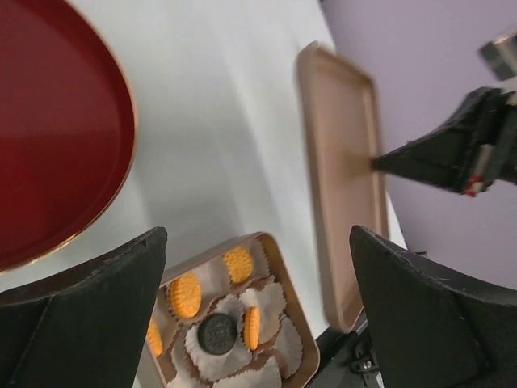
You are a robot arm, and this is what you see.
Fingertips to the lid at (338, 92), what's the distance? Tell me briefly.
The lid at (338, 92) lies roughly 16.1 cm from the fingertips.
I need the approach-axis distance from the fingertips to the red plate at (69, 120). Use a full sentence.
The axial distance from the jaws to the red plate is 17.5 cm.
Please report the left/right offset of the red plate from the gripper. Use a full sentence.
Lining my fingers up with the red plate takes a sideways move of 18.8 cm to the left.
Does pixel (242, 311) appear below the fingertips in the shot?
Yes.
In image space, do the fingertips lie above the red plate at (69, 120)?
No.
